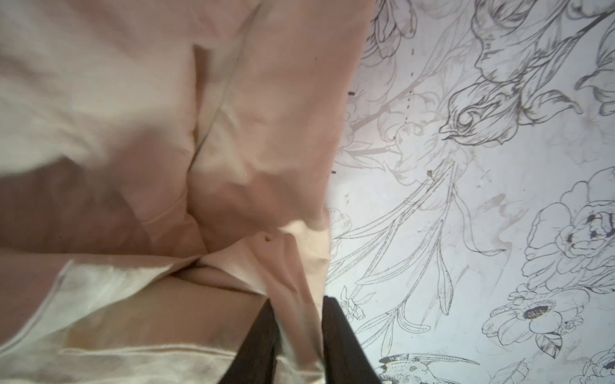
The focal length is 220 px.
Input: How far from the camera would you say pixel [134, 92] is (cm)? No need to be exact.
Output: 9cm.
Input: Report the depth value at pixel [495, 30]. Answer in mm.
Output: 120mm.
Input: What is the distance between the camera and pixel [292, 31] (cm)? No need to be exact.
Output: 10cm.
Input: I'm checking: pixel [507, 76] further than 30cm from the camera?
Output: Nope.
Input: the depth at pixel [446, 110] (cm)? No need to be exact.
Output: 13cm.
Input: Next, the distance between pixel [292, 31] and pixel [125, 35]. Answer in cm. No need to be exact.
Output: 7cm.
